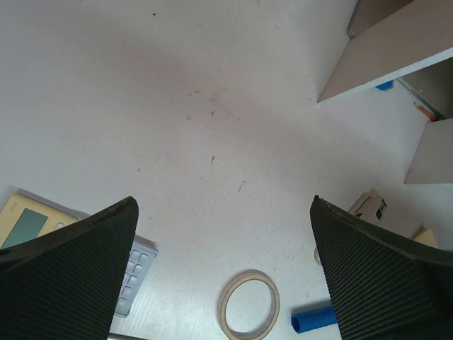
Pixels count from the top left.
> Where does the ribbed blue handle sit, left or right, with respect to the gripper?
right
> From where this photo was taken, how far away is the ribbed blue handle in inches?
15.6 inches
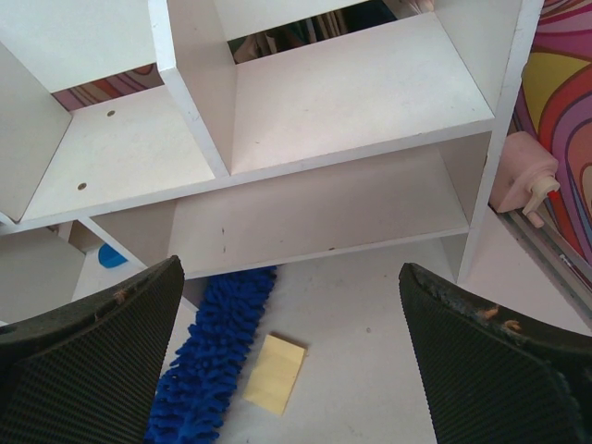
> Where does the pink bottle sit, left or right, with respect to the gripper?
right
> From where this photo was taken, how far away is the pink bottle in inches?
16.5 inches
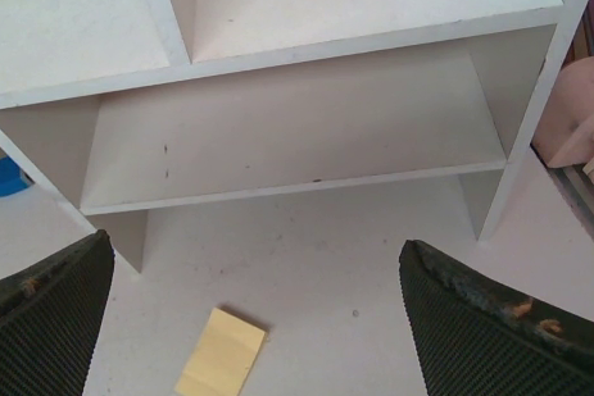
> Where does the yellow notepad sit, left or right, with respect to the gripper?
left
> From where this photo was taken, how far away is the bookshelf located at (x=370, y=30) in inches?
9.9 inches
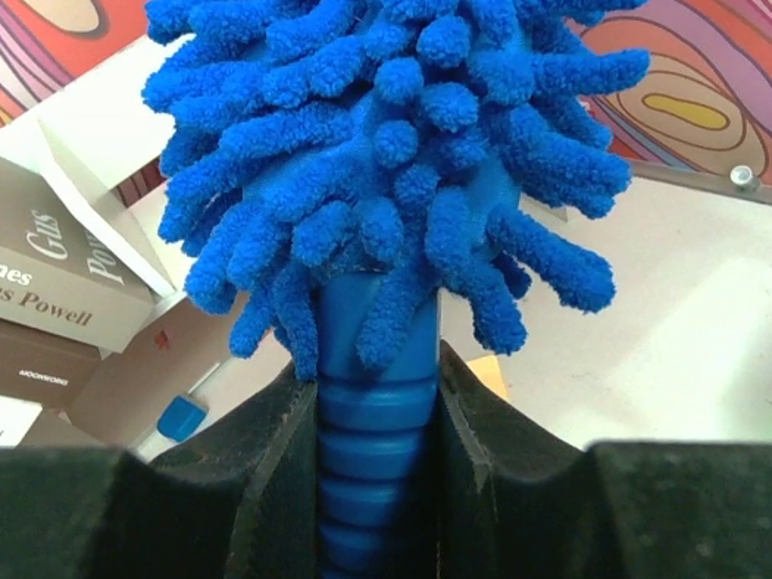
> From where this photo was taken, how far away is the ribbed blue handle in inches?
4.2 inches
